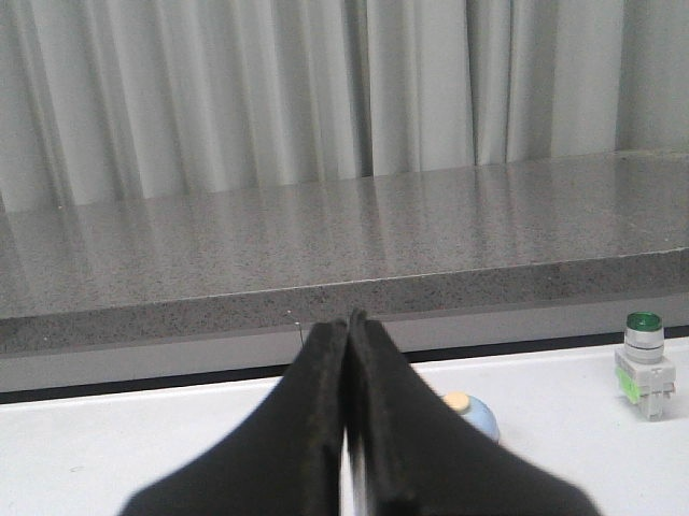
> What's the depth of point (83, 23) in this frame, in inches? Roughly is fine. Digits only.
42
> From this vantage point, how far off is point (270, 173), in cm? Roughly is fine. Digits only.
113
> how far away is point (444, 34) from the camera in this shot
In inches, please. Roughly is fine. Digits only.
40
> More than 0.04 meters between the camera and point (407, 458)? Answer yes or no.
yes
